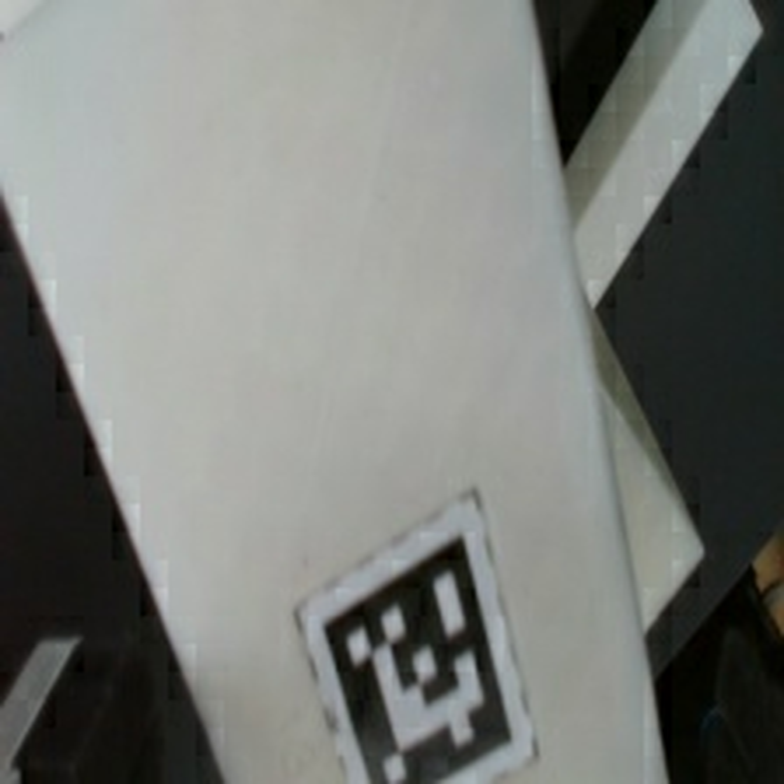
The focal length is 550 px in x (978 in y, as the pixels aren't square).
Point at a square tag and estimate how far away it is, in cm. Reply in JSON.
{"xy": [411, 652], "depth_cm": 7.4}
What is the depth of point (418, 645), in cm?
7.4
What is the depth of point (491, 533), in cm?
7.1
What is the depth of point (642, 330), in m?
0.26
